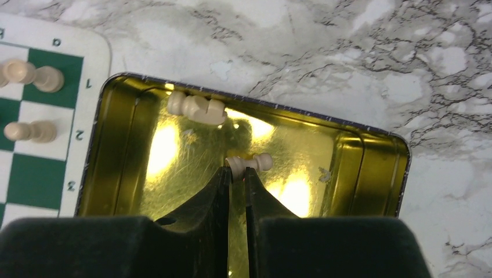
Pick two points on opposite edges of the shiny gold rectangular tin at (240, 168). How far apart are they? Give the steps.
Actual span ≈ 17.1 cm
Endpoints: (92, 141), (401, 199)
Span in pixels = √((401 − 92)² + (199 − 141)²) = 314 px
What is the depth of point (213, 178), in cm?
12.2
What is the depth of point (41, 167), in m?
0.18
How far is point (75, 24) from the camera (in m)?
0.17
